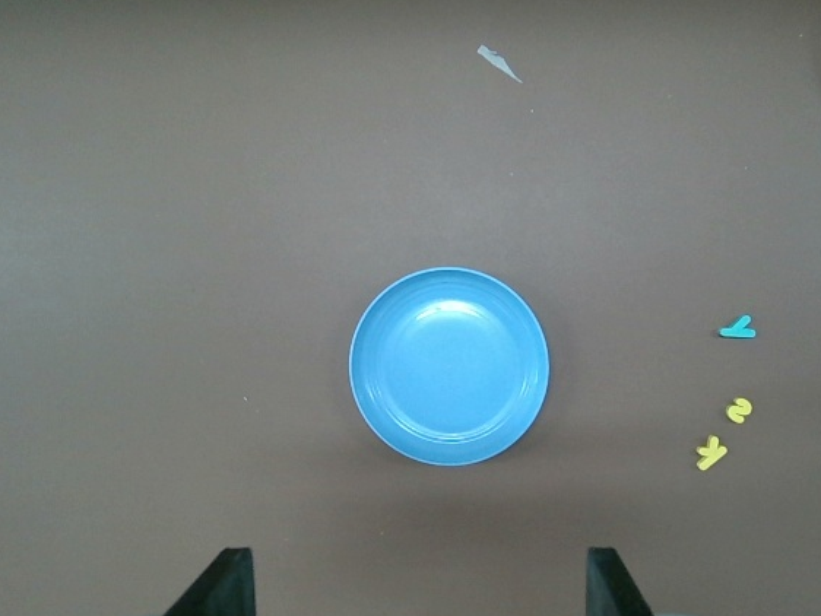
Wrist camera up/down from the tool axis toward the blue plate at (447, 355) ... up
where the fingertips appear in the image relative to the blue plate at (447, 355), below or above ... below
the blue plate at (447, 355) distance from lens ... 0.575 meters
